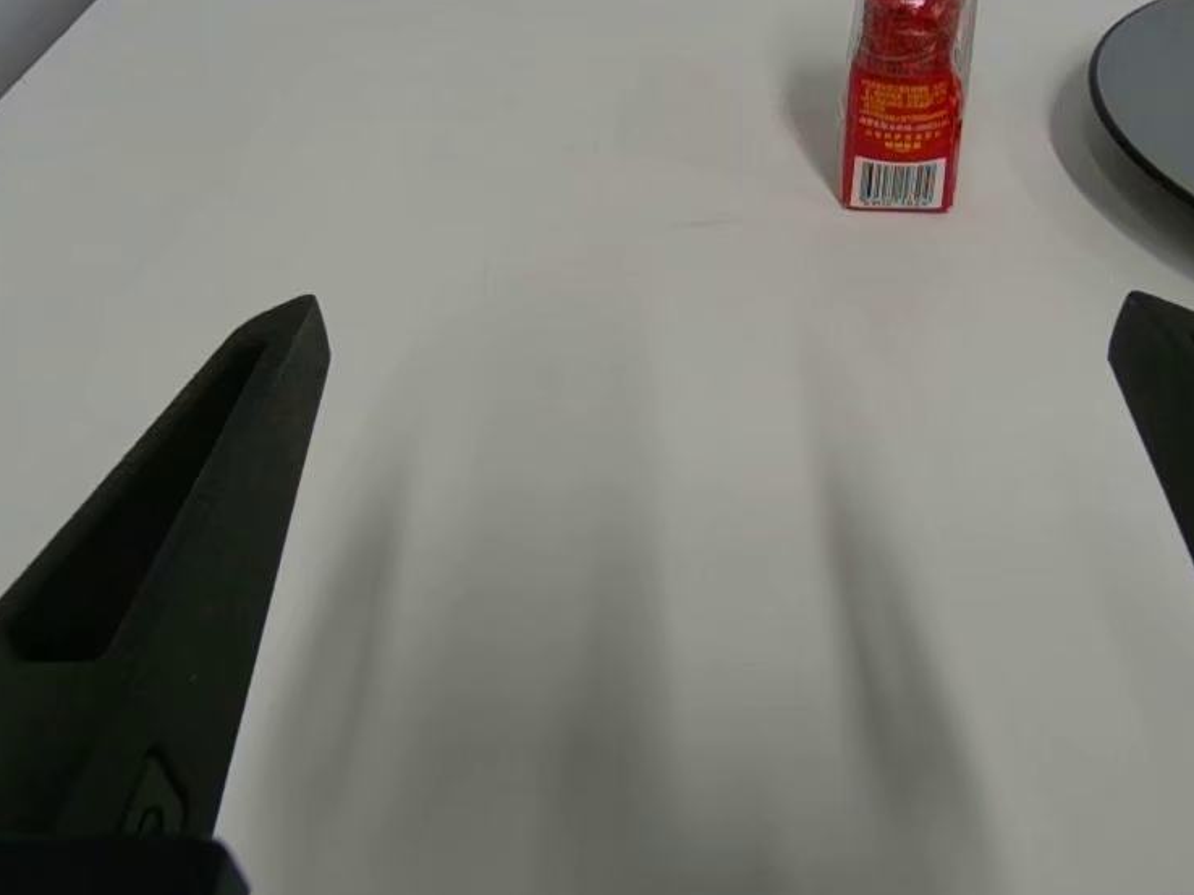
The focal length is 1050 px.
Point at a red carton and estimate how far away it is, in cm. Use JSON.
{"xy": [916, 18], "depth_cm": 28.3}
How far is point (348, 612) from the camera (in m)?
0.221
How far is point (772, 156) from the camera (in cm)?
35.7
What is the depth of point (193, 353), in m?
0.286
